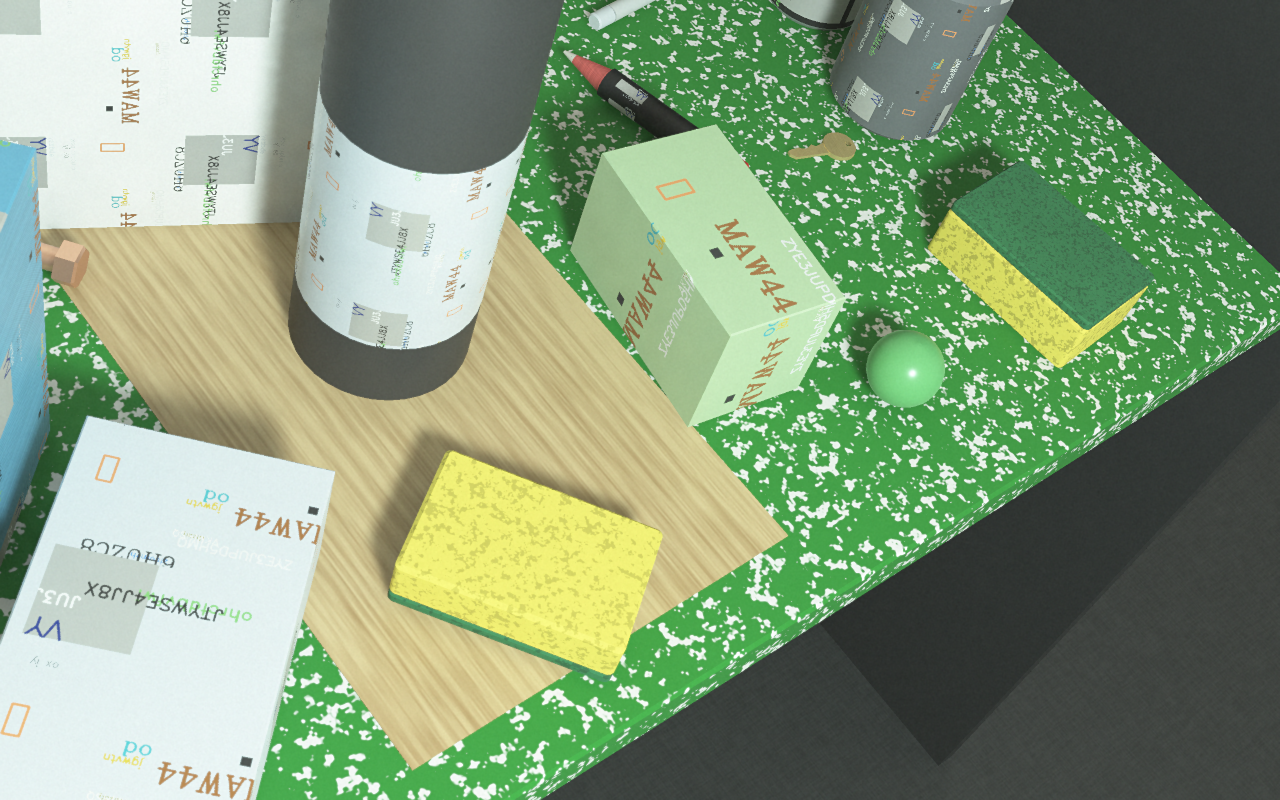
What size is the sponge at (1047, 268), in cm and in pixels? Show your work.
True span ~ 10.7 cm
Endpoints: (965, 195), (1112, 327)
Span in the image = sqrt((1112 - 965)**2 + (327 - 195)**2) = 198 px
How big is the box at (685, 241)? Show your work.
True span ~ 14.6 cm
Endpoints: (624, 148), (785, 391)
Span in the image = sqrt((785 - 624)**2 + (391 - 148)**2) = 291 px
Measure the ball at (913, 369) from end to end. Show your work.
True span ~ 3.9 cm
Endpoints: (866, 369), (944, 369)
Span in the image = 944 - 866 = 78 px
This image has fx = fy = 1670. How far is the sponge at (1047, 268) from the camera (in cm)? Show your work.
Distance from the camera = focal length * true span / span in the image = 1670 * 10.7 / 198 = 90.2 cm
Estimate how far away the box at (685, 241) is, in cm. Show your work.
Distance from the camera = focal length * true span / span in the image = 1670 * 14.6 / 291 = 83.8 cm
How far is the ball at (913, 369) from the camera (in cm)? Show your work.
Distance from the camera = focal length * true span / span in the image = 1670 * 3.9 / 78 = 83.5 cm
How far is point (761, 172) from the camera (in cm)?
94.2
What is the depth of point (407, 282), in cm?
71.7
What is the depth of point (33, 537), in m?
0.70
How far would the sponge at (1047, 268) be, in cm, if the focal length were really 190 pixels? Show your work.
Distance from the camera = focal length * true span / span in the image = 190 * 10.7 / 198 = 10.3 cm
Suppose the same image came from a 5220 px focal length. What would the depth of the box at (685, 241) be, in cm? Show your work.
Distance from the camera = focal length * true span / span in the image = 5220 * 14.6 / 291 = 261.9 cm
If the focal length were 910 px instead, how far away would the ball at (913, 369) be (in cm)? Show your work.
Distance from the camera = focal length * true span / span in the image = 910 * 3.9 / 78 = 45.5 cm
